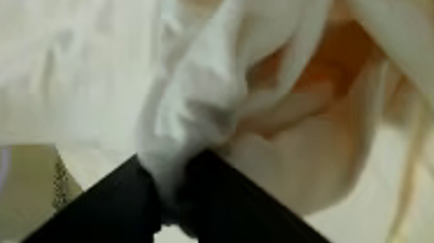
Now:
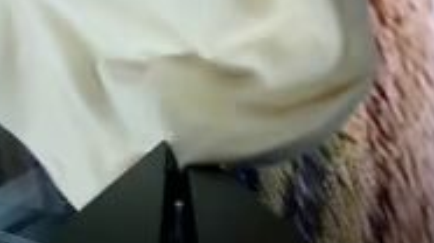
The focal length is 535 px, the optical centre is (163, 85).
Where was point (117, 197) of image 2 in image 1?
on the gripper
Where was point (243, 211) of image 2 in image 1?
on the gripper
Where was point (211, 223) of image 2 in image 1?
on the gripper
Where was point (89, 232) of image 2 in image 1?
on the gripper
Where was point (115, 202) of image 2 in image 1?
on the gripper
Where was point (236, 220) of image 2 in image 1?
on the gripper
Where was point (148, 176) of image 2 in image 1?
on the gripper
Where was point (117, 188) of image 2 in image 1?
on the gripper
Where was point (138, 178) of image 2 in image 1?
on the gripper
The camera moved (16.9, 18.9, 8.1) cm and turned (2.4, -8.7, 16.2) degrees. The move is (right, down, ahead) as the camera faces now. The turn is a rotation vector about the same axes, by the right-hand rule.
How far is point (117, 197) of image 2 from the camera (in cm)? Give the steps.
Same point in image 1: it moves with the camera, so can't triangulate
Estimated depth ≈ 12.2 cm
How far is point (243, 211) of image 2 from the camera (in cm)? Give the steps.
Same point in image 1: it moves with the camera, so can't triangulate
Estimated depth ≈ 11.5 cm
